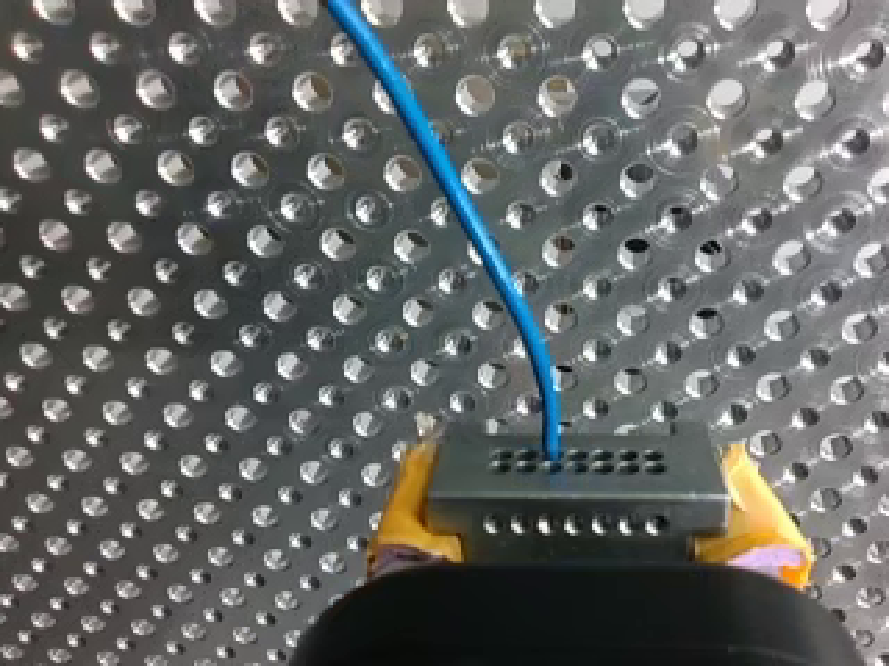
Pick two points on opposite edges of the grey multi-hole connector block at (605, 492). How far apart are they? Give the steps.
Actual size ≈ 4.0 cm
Edges: (429, 492), (726, 492)
Size in the image = 726 - 429 = 297 px
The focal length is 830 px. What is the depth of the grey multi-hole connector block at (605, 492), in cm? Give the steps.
Depth = focal length × actual size / size in the image = 830 × 4.0 / 297 = 11.2 cm
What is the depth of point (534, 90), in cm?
20.0
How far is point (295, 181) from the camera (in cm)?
21.8
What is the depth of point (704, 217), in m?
0.21
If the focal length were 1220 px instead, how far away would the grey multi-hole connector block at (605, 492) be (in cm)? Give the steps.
Depth = focal length × actual size / size in the image = 1220 × 4.0 / 297 = 16.4 cm
